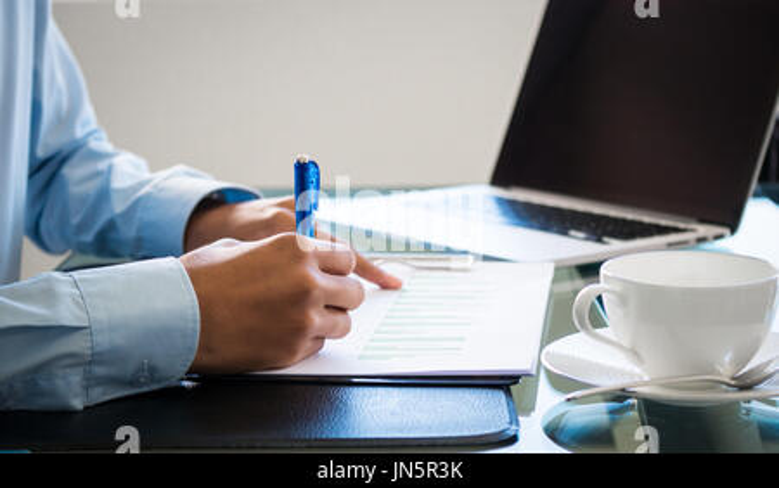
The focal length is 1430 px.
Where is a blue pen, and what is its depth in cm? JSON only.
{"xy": [305, 194], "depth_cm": 92.5}
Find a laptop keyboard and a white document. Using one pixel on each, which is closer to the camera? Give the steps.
Laptop keyboard: at (570, 222), depth ≈ 125.2 cm
White document: at (442, 324), depth ≈ 96.7 cm
Comparison: 96.7 < 125.2
Answer: white document
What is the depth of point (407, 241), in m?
1.217
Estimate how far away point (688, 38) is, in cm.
128.4
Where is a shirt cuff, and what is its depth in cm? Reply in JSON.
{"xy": [137, 327], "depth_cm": 88.8}
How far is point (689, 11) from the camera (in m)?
1.287
